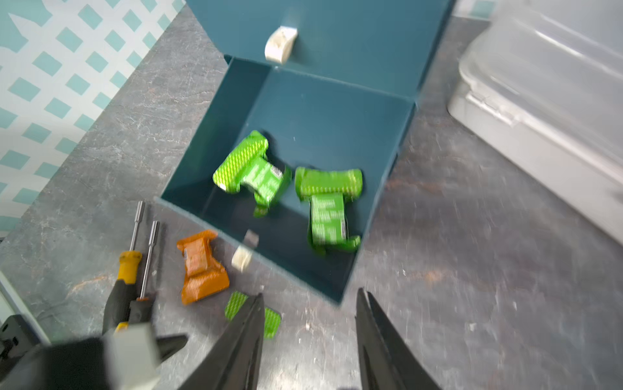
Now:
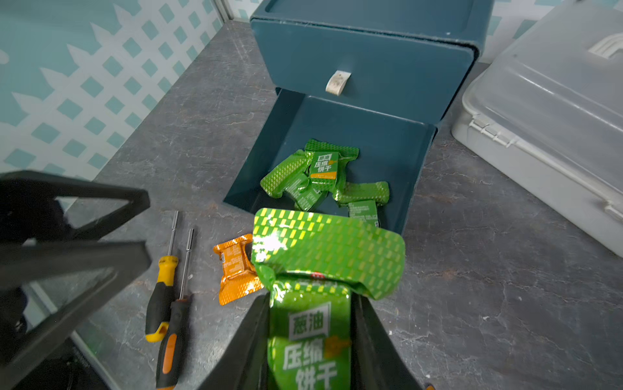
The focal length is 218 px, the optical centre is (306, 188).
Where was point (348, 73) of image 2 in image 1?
[293, 30]
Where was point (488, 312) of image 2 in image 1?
[476, 319]
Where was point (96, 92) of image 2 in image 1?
[54, 70]
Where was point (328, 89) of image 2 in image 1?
[267, 52]
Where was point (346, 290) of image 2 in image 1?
moved
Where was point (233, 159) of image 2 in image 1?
hidden
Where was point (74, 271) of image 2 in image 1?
moved
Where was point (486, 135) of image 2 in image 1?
[486, 110]
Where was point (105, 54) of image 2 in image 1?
[59, 25]
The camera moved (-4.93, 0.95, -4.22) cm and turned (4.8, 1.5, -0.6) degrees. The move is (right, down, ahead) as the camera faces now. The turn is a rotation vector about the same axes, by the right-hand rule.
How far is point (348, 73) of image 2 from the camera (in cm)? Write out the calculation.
Same point in image 1: (293, 30)
Lens distortion: small, but non-square pixels can throw off triangulation
Depth ≈ 20.4 cm
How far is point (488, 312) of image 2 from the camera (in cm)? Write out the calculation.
Same point in image 1: (476, 319)
Lens distortion: small, but non-square pixels can throw off triangulation
Depth ≈ 26.5 cm
